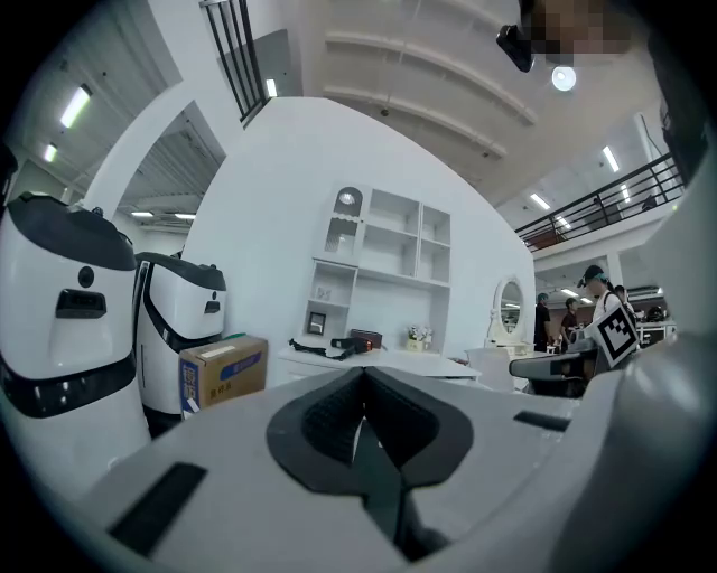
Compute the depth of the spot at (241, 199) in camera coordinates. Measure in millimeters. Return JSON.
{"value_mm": 1279}
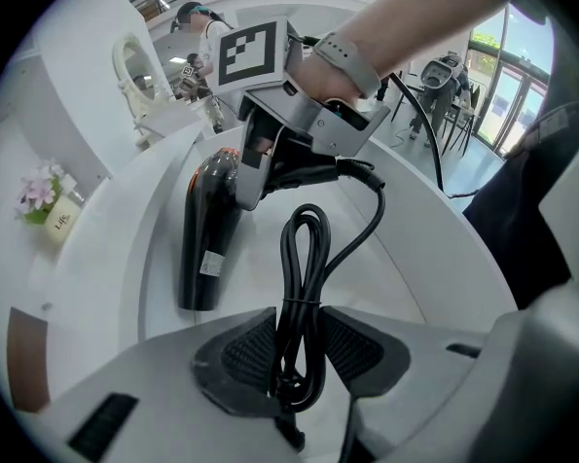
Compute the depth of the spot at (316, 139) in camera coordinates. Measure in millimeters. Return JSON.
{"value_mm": 124}
